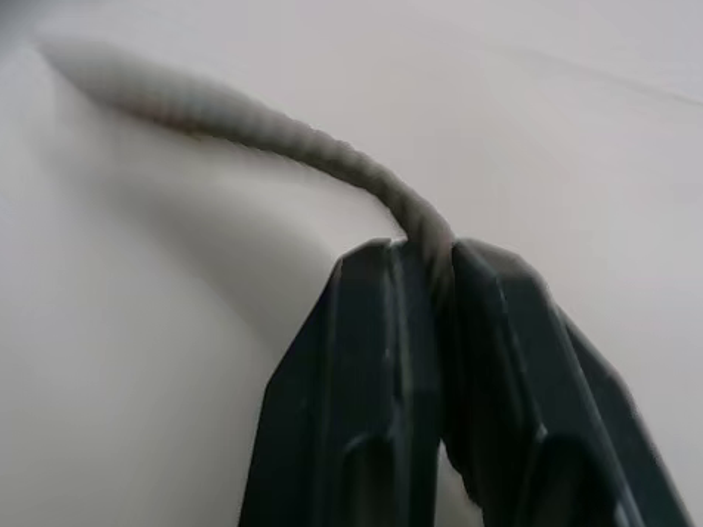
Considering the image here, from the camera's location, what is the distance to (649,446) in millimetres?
60

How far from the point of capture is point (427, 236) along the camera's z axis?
8.9 cm

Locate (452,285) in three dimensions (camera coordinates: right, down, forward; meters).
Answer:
(0.014, 0.003, 0.078)

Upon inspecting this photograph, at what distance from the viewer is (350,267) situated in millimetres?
75

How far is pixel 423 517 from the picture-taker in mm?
67

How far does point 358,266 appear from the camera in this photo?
7.5cm

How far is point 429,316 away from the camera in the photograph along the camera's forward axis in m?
0.070

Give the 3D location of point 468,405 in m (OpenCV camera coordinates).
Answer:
(0.014, 0.017, 0.070)

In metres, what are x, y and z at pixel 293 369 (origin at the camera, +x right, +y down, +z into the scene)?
(-0.007, 0.012, 0.067)

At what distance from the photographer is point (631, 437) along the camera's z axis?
0.059 meters

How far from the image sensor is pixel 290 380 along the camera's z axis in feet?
0.219

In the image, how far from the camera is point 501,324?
0.064m
